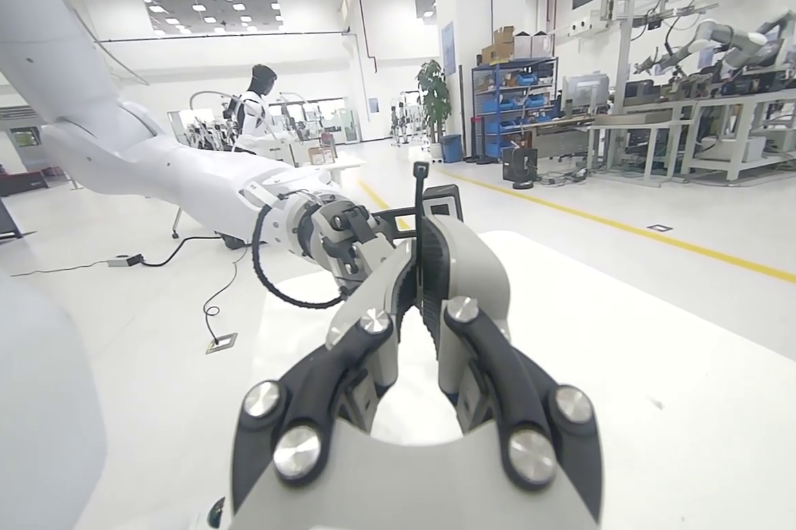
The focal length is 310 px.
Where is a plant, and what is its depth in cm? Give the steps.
Pixel: (432, 84)
Edge pixels: (427, 62), (442, 131)
Apparent size = sqrt((442 - 427)^2 + (131 - 62)^2) = 71 px
Actual size ≈ 119.1 cm
Distance = focal length * actual size / apparent size = 310 * 119.1 / 71 = 520.0 cm
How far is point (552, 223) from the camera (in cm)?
255.7
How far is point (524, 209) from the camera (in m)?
2.958
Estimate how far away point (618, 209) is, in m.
2.685
